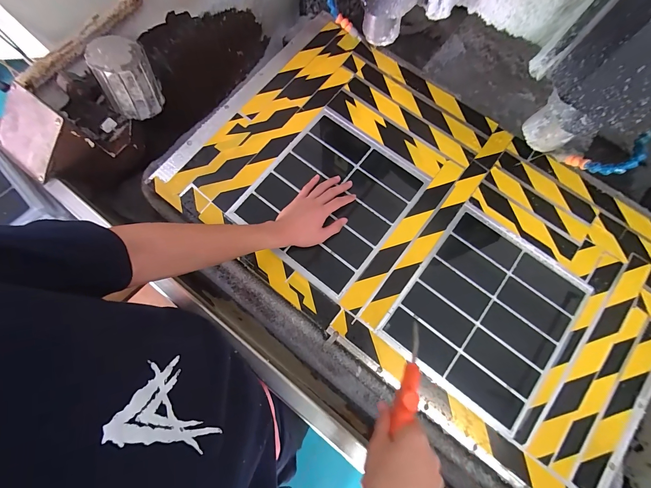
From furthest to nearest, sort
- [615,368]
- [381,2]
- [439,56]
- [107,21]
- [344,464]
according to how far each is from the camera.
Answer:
[344,464] > [439,56] > [107,21] > [615,368] > [381,2]

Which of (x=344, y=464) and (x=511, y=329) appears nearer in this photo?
(x=511, y=329)

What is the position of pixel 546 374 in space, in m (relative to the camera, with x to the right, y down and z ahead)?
(0.395, 0.233, 0.512)

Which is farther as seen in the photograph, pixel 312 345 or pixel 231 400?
pixel 312 345

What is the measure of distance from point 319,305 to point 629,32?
0.527 meters

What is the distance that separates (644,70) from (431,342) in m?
0.452

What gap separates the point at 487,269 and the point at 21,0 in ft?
5.311

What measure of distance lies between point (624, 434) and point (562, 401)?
11.2 cm

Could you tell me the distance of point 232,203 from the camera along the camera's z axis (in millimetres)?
596

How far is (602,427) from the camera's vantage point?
0.498 meters

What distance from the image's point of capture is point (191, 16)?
0.709 m

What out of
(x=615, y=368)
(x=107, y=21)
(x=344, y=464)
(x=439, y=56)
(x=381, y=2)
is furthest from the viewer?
(x=344, y=464)

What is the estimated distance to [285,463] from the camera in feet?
1.630

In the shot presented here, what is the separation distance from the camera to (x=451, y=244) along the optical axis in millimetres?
571

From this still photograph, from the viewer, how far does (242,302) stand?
78.6cm

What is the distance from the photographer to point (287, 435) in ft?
1.652

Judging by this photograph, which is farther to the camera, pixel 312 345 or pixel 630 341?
pixel 312 345

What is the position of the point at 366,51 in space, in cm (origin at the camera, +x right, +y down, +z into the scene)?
(9.7, -45.8, 68.3)

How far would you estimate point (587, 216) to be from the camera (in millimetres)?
588

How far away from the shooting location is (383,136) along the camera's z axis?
644mm

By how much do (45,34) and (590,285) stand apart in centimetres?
179.4

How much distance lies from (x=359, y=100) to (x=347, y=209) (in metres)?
0.269

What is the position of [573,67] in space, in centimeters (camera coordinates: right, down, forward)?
(31.0, -22.1, 35.8)
